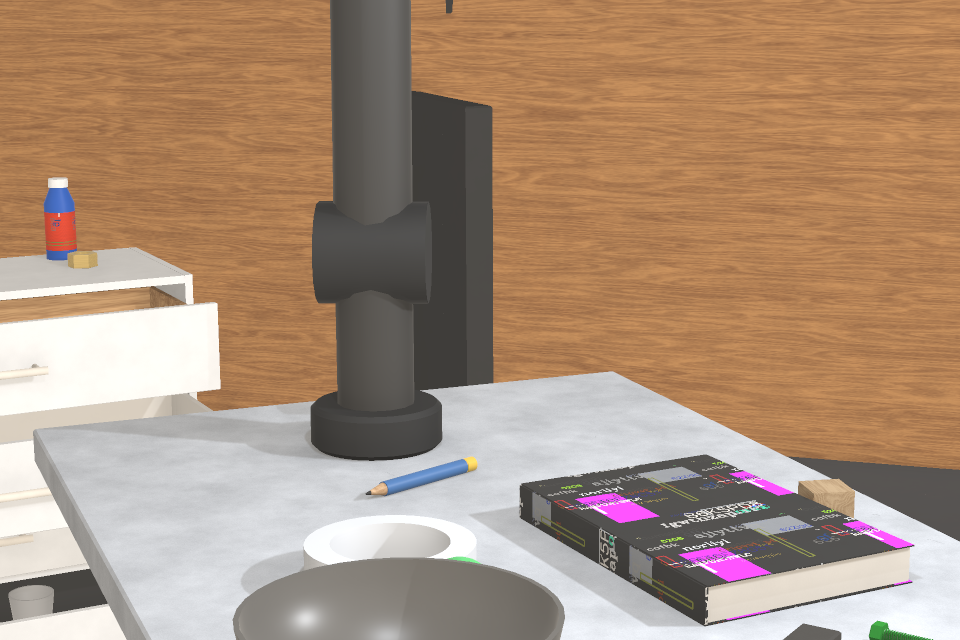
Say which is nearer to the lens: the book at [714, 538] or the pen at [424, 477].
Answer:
Comparing the book at [714, 538] with the pen at [424, 477], the nearer to the camera is the book.
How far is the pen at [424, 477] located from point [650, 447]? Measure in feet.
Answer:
The Euclidean distance from the pen at [424, 477] to point [650, 447] measures 0.7 ft.
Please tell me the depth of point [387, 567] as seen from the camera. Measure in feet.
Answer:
The range from the camera to point [387, 567] is 3.2 ft.
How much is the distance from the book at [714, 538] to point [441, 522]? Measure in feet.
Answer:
A straight line from the book at [714, 538] to point [441, 522] would be 0.6 ft long.
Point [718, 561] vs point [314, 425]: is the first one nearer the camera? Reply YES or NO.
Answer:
YES
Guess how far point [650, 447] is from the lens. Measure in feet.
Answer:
The depth at point [650, 447] is 4.5 ft.
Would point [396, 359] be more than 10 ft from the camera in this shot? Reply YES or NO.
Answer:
NO
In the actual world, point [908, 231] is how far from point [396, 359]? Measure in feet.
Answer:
Going straight from point [908, 231] to point [396, 359] covers 9.1 ft.
